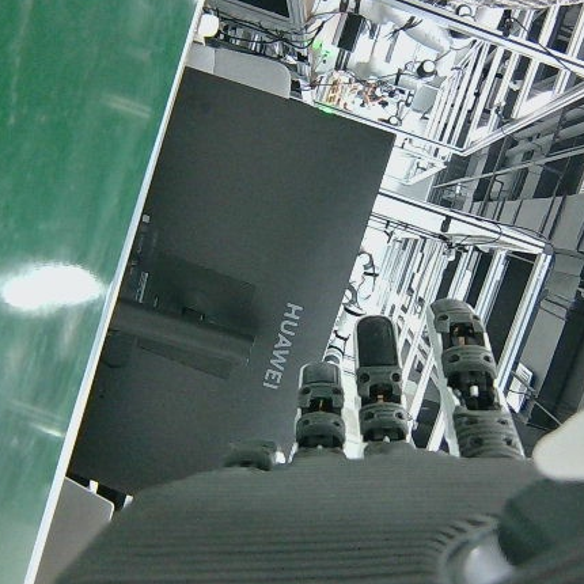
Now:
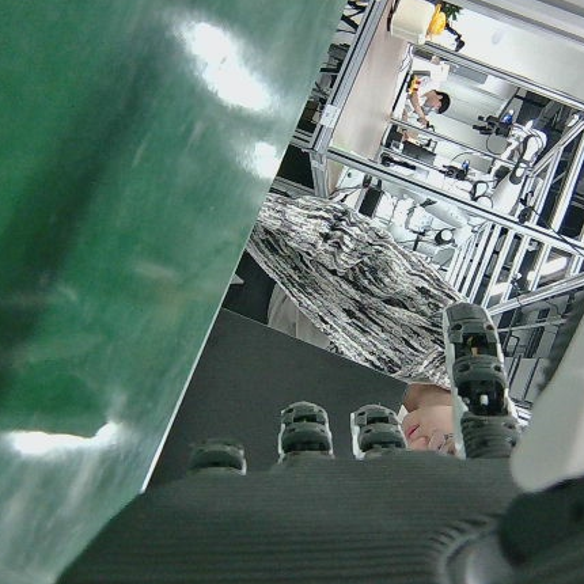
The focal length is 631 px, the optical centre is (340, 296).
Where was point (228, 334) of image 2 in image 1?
[220, 95]
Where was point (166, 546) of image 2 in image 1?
on the gripper
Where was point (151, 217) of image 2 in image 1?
out of view
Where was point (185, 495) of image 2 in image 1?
on the gripper
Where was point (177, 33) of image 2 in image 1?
out of view
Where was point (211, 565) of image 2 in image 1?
on the gripper
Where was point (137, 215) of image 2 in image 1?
out of view
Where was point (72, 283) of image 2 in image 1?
out of view
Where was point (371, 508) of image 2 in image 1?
on the gripper
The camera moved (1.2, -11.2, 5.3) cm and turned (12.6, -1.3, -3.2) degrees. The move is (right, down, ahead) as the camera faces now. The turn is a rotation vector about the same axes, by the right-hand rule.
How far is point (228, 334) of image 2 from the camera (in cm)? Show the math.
Same point in image 1: (220, 95)
Lens distortion: small
Corrected for the turn = (220, 95) rotated by (-12.6, 1.3, 3.2) degrees = (247, 235)
Disparity in y = 235 - 334 = -99 px
Pixels from centre = 235 - 296 = -61 px
Depth = (focal length × move down - pixels from centre × move ahead) / disparity = (631 × (-11.2) - (-61) × 5.3) / (-99) = (-7067.2 - (-323.3)) / (-99) = -6743.9 / (-99) = 68.1 cm
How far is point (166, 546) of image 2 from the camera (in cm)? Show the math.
Same point in image 1: it moves with the camera, so can't triangulate
Depth ≈ 8.1 cm
